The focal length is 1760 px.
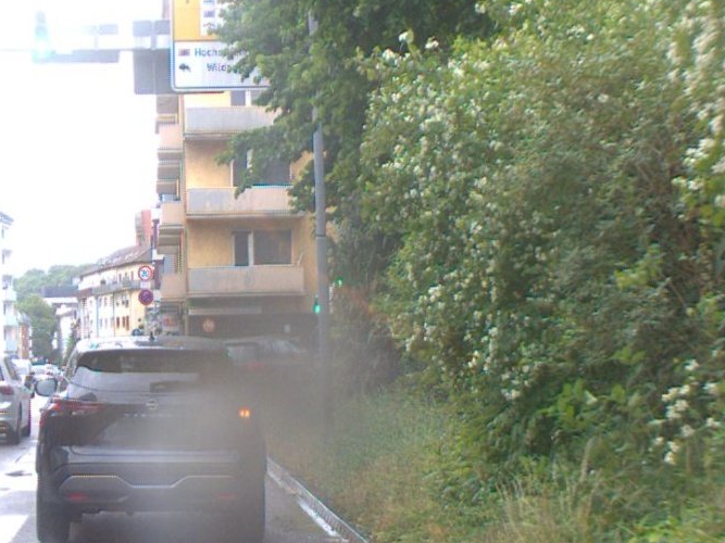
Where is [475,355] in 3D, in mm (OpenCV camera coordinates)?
(774, 554, 12260)

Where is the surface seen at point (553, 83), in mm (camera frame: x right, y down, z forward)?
(1057, -1000, 9982)

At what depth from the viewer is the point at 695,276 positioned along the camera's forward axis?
9.75 m

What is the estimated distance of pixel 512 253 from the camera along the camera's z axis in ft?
35.1

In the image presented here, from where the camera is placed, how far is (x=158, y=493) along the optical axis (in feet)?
42.2

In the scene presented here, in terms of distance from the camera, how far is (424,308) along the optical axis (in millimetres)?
11736

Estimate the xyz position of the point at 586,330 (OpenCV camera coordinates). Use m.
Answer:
(1.10, 0.28, 8.84)

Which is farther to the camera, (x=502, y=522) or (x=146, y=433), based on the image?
(x=146, y=433)

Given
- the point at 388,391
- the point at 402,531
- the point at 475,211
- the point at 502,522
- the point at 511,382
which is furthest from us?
the point at 388,391

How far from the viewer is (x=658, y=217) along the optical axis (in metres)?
10.1

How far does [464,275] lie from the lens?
11.2 metres

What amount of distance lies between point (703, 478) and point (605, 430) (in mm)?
558

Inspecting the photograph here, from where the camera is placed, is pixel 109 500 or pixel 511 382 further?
pixel 109 500

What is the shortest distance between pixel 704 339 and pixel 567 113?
1.33 m

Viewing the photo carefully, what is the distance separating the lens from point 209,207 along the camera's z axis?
66.4m

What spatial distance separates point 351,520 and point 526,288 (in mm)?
3998

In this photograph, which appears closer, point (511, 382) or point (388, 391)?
point (511, 382)

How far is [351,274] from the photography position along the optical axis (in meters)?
24.6

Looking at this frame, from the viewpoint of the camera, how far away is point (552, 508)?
9.26m

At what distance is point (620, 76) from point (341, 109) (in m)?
8.82

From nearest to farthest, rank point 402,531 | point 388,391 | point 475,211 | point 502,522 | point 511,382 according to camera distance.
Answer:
point 502,522 < point 511,382 < point 475,211 < point 402,531 < point 388,391

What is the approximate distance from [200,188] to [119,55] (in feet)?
107

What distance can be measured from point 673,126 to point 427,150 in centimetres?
287
